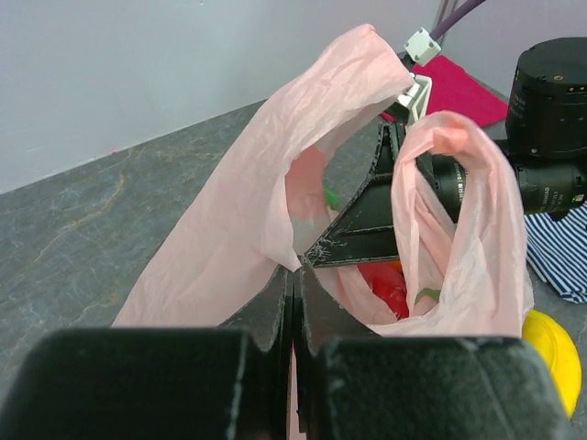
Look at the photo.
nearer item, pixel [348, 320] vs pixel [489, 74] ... pixel [348, 320]
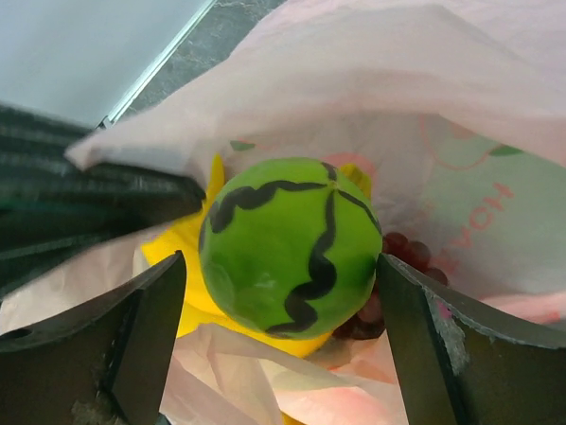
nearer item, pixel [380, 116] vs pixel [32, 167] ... pixel [32, 167]
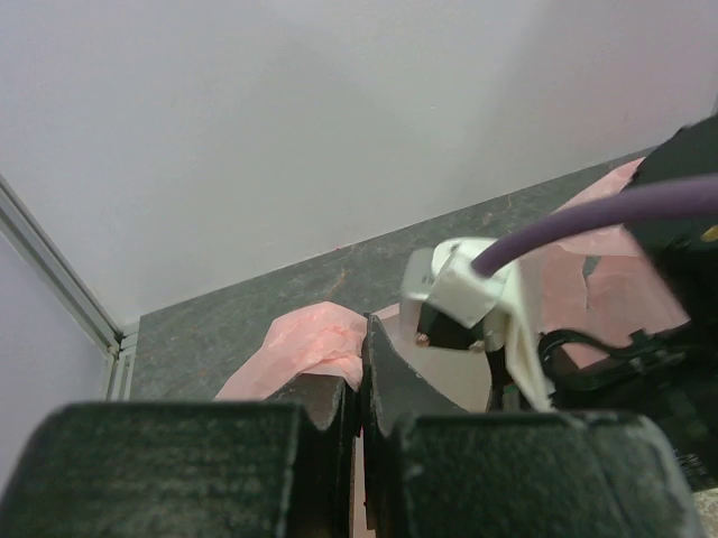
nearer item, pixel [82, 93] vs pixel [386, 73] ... pixel [82, 93]
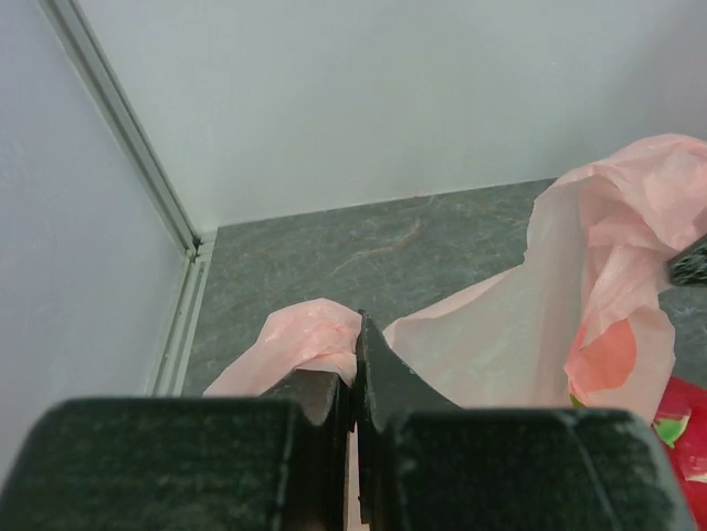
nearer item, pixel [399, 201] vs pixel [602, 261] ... pixel [602, 261]
